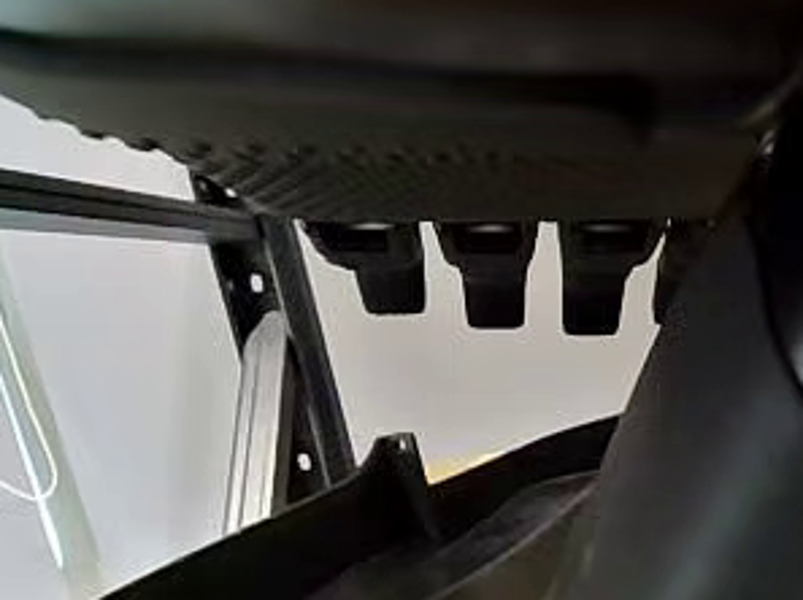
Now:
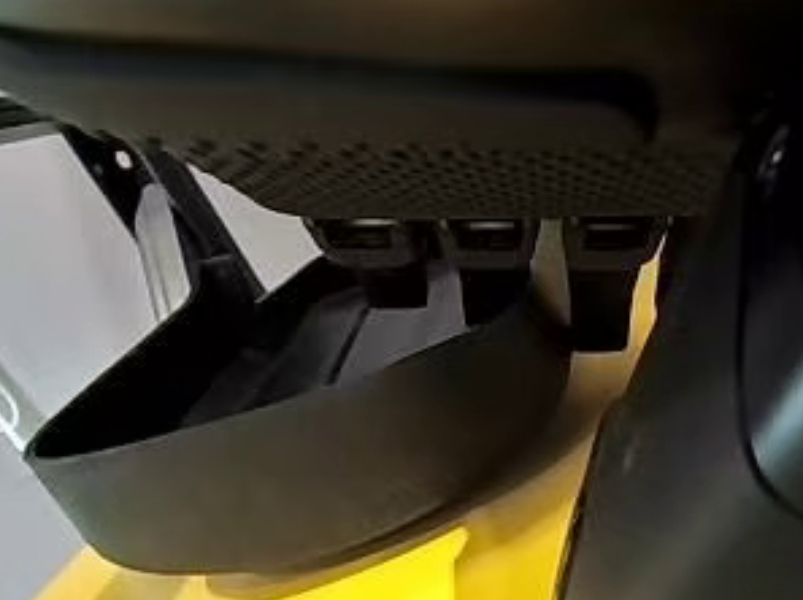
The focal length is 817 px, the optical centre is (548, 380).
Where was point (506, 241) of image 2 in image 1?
on the gripper
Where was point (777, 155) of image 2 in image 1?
on the gripper
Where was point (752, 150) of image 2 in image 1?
on the gripper
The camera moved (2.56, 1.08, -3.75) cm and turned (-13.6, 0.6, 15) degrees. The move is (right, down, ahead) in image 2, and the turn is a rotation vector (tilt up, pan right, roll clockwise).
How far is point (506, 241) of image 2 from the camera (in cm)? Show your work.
Match in image 1: it moves with the camera, so can't triangulate
Depth ≈ 12.5 cm
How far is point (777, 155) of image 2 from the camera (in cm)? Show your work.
Match in image 1: it moves with the camera, so can't triangulate
Depth ≈ 5.7 cm
